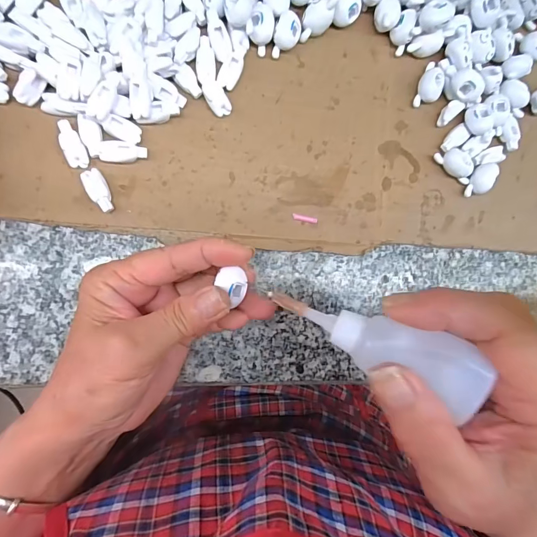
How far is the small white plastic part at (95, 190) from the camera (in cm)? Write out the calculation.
Endpoints: (87, 170), (108, 212)
Physical span ≈ 3.1 cm
Apparent span = √((108 − 87)² + (212 − 170)²) = 47 px
Focal length ≈ 360 px
Distance = focal length × physical span ÷ apparent span = 360 × 3.1 ÷ 47 = 23.7 cm
